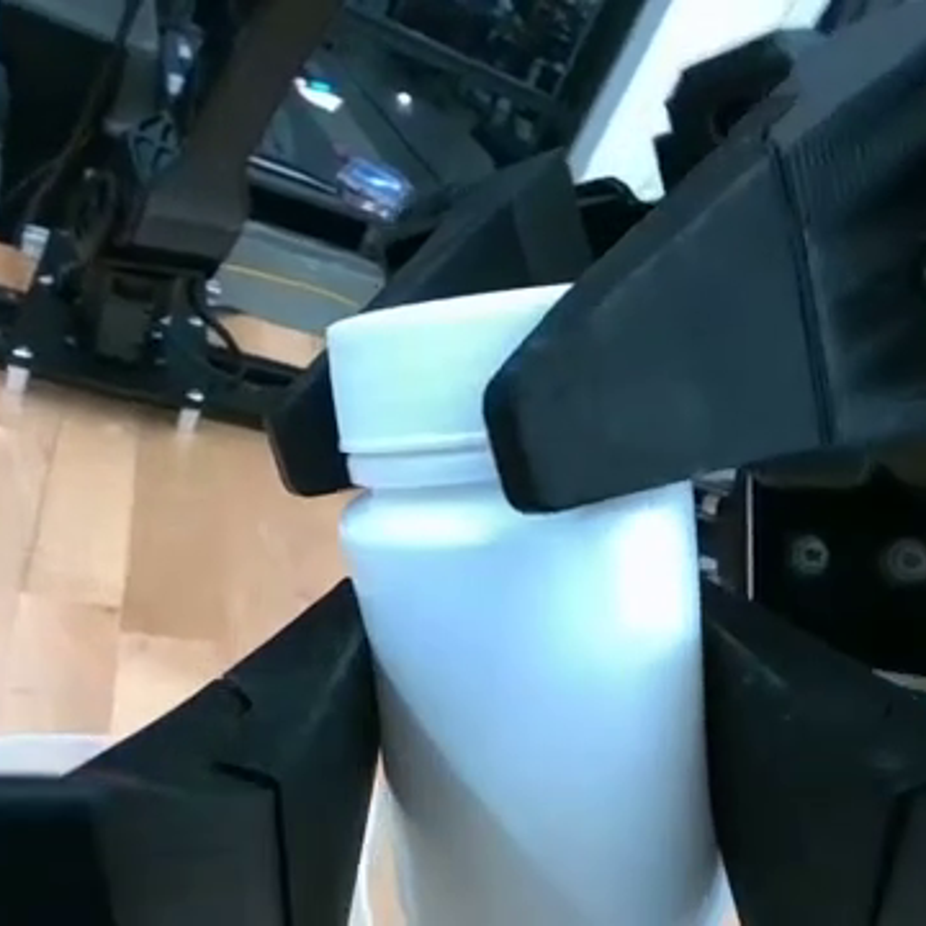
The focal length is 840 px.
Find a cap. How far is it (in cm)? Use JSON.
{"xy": [415, 356], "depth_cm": 8.0}
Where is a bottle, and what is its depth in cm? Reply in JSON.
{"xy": [531, 608], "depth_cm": 7.9}
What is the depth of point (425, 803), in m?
0.09
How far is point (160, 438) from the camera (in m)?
0.54
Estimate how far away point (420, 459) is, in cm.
8.1
